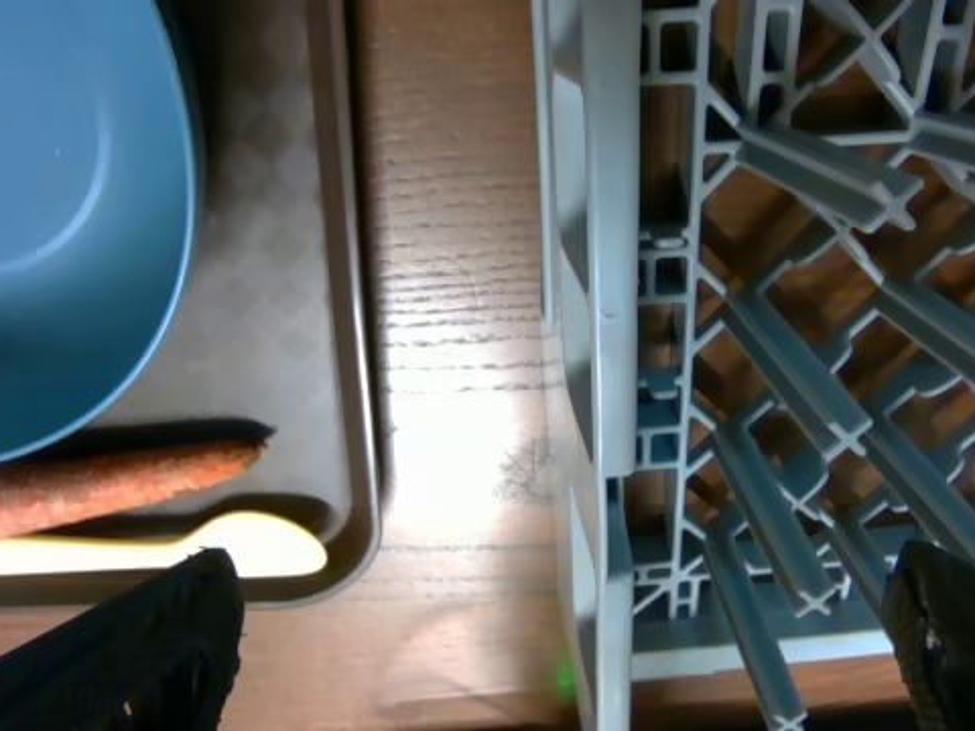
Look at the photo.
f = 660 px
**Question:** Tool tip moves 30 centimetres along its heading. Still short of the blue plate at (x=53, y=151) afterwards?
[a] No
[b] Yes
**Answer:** a

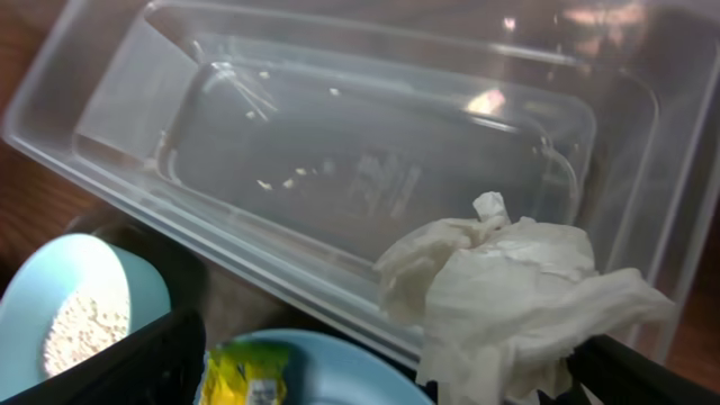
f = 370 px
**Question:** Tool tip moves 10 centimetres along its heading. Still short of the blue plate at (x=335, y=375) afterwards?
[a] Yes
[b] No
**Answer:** b

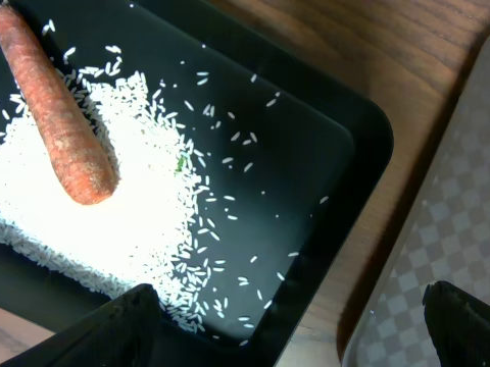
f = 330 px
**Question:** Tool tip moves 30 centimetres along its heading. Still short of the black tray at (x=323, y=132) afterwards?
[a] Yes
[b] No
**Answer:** b

